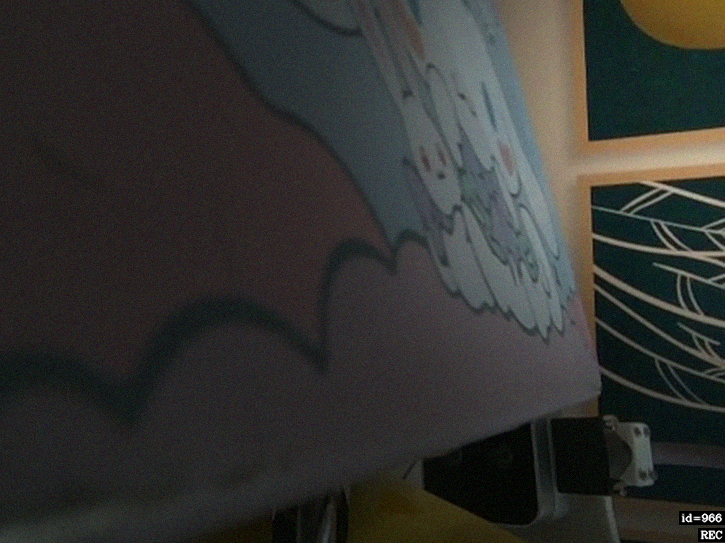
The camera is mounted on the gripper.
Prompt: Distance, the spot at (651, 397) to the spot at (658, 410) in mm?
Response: About 14mm apart.

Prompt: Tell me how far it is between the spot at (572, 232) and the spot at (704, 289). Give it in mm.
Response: I get 124mm.

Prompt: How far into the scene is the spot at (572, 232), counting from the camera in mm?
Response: The depth is 641mm.

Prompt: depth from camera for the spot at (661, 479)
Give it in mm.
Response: About 646mm from the camera.

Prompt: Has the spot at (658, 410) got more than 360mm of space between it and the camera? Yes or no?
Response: Yes

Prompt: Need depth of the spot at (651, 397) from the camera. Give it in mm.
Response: I'd estimate 640mm.

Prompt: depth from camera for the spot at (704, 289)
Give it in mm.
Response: That's 614mm.

